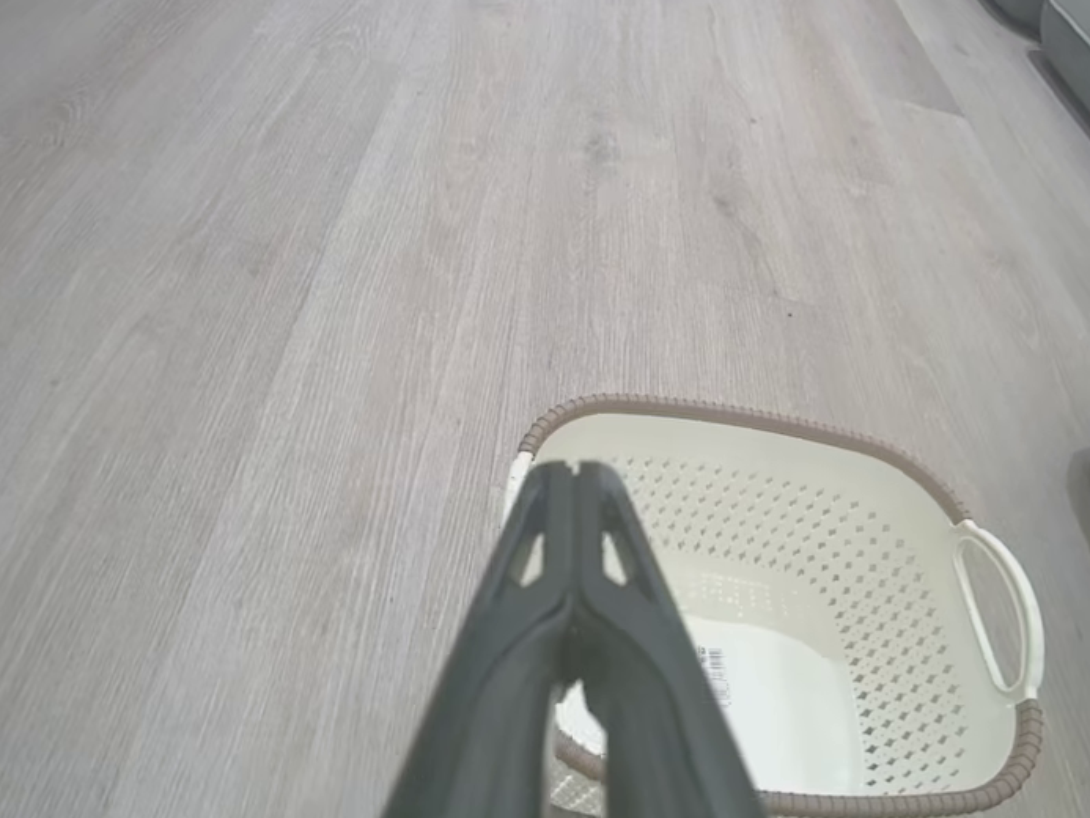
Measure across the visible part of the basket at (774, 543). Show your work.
Physical size ≈ 27.8 cm
Endpoints: (658, 400), (988, 807)
Size in pixels = √((988 − 658)² + (807 − 400)²) = 524 px
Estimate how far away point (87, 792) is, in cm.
42.3
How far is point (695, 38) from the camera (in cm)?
128.9
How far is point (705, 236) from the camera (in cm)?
91.0
